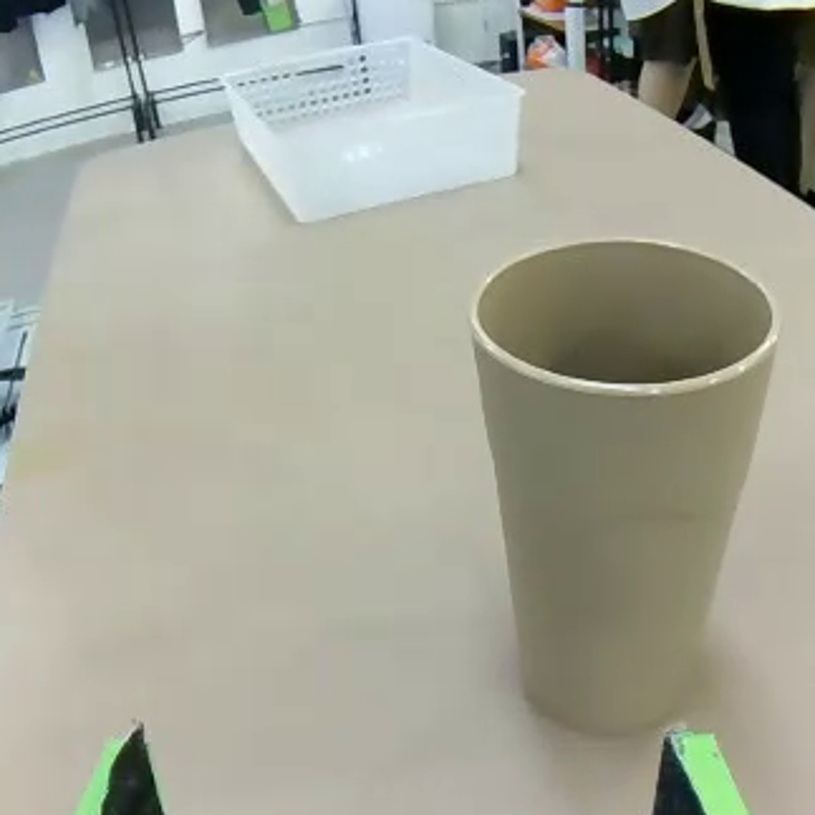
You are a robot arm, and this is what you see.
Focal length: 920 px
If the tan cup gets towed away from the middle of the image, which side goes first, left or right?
right
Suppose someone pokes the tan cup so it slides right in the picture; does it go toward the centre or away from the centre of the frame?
away from the centre
